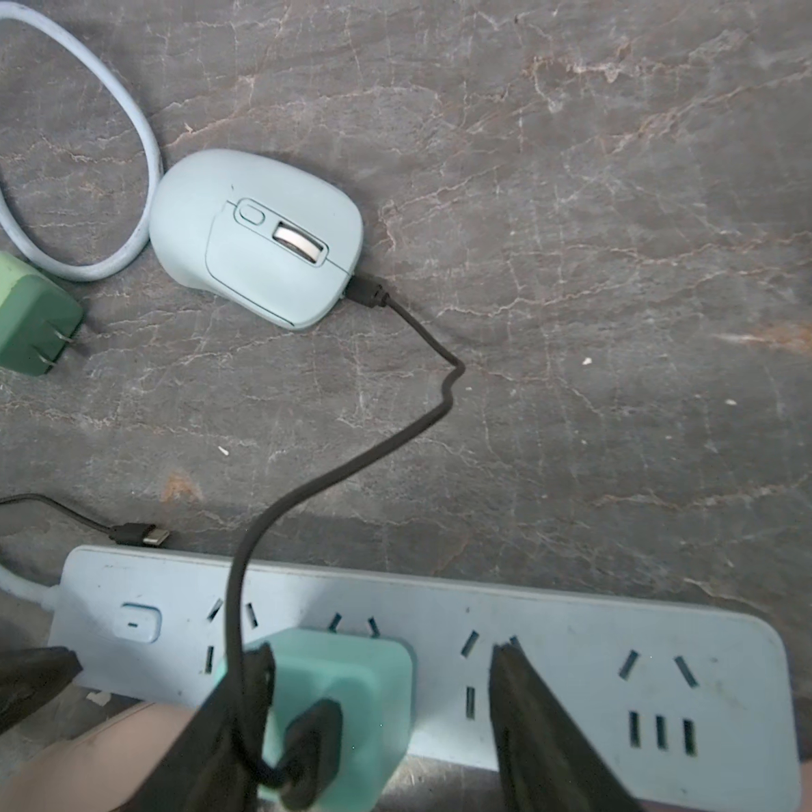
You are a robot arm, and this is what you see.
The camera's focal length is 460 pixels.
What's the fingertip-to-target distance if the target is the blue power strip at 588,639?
0.066 meters away.

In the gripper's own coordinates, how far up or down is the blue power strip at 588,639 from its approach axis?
You'd move 0.022 meters down.

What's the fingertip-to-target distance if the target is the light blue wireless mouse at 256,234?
0.148 meters away.

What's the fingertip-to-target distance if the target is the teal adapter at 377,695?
0.007 meters away.

